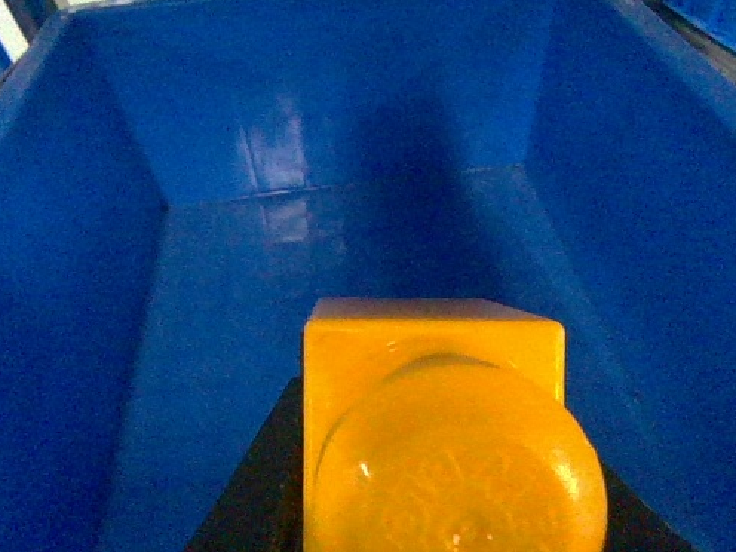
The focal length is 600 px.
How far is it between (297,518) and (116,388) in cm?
33.0

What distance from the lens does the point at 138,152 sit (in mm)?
458

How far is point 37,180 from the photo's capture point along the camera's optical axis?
311 mm

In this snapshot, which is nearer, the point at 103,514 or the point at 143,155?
the point at 103,514

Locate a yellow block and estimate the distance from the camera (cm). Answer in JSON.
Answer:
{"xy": [431, 352], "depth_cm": 7.1}

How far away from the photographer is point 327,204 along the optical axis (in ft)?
1.620

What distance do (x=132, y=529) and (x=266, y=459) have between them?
30.0 centimetres

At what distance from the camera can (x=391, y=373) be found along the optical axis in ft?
0.231

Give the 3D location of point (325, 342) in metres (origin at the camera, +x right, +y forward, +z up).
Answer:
(-0.005, 0.071, -0.008)

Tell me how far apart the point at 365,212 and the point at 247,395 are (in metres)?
0.182

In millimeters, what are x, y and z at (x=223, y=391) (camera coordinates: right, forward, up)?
(-93, 380, -74)

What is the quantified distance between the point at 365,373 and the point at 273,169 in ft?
1.436

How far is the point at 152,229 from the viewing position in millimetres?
465

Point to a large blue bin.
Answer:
(39,272)

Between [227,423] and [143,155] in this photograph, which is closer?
[227,423]

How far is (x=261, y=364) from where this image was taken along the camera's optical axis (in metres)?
0.393

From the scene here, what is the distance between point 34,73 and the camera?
333 millimetres

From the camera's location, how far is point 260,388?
38.1 centimetres

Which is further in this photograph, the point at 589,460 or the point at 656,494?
the point at 656,494
